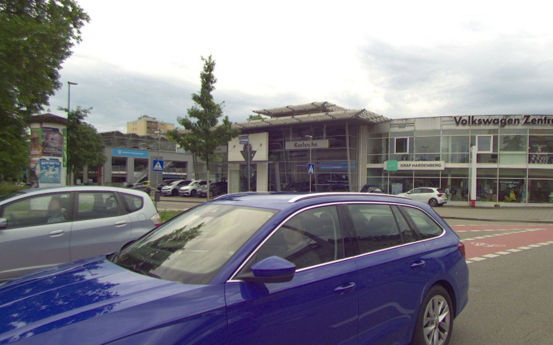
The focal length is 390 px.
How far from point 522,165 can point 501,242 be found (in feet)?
80.1

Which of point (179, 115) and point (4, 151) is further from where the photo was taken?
point (4, 151)

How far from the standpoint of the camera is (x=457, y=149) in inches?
1333

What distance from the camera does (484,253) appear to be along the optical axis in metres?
9.39

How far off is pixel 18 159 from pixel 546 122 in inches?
1480

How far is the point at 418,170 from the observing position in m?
35.2

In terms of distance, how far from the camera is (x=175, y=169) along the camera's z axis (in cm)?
7953

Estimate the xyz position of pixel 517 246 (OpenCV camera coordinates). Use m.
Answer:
(6.53, 1.92, 10.62)

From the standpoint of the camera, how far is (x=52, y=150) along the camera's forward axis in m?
16.9

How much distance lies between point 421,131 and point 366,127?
4.79m

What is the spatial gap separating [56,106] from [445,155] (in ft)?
96.7

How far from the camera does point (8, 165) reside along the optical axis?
72.2 ft

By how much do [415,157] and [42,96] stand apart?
29.0 metres

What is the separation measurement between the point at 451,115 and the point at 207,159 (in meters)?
24.3

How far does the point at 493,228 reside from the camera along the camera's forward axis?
15518 millimetres

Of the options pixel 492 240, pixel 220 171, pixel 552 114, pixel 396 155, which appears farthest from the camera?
pixel 220 171

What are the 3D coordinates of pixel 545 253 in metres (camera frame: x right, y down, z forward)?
(6.38, 1.86, 9.28)

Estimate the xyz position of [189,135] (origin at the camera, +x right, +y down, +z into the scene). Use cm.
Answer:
(-381, -158, 1736)

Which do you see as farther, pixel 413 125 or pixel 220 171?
pixel 220 171

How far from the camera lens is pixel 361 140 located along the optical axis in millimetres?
36905

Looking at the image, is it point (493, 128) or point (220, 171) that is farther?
point (220, 171)

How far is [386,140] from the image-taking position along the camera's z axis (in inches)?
1531

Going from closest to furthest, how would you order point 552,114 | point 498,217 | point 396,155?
point 498,217 < point 552,114 < point 396,155
